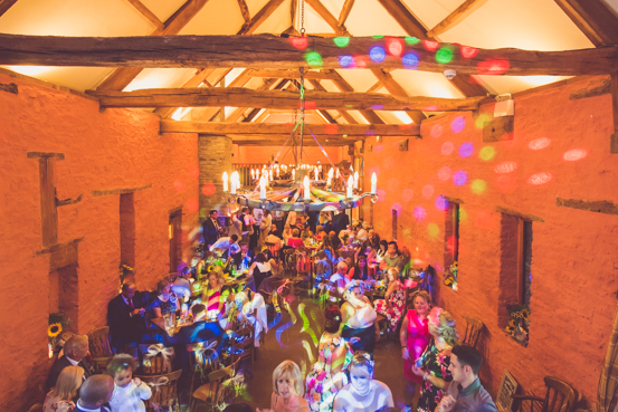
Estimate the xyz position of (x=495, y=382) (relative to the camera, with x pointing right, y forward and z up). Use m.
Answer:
(2.64, 5.59, -2.48)

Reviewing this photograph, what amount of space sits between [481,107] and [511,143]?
94cm

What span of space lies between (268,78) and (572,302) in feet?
34.5

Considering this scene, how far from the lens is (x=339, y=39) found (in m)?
3.29

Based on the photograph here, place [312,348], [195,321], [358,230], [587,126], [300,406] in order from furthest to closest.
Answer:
[358,230], [312,348], [195,321], [587,126], [300,406]

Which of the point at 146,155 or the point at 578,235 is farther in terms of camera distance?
the point at 146,155

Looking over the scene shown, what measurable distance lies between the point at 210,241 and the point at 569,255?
816 centimetres

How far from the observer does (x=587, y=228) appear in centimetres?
381

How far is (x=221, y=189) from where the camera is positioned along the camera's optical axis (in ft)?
38.4

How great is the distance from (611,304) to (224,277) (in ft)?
18.1

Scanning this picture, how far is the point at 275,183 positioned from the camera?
11399 mm

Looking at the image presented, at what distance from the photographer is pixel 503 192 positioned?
532 cm

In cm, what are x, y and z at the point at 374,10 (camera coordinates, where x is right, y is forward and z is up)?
(103, 580, 309)

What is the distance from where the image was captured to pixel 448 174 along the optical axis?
7.05 m

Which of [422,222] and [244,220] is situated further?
[244,220]

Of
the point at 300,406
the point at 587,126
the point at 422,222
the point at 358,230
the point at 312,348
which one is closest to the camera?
the point at 300,406

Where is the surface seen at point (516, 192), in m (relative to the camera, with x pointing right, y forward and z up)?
(2.72, 5.01, 0.19)

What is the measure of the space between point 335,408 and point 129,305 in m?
3.63

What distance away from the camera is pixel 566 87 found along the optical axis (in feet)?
13.3

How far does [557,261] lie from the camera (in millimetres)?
4261

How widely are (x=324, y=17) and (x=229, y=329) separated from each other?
560 cm

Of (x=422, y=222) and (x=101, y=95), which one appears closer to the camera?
(x=101, y=95)

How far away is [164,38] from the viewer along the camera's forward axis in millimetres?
3202
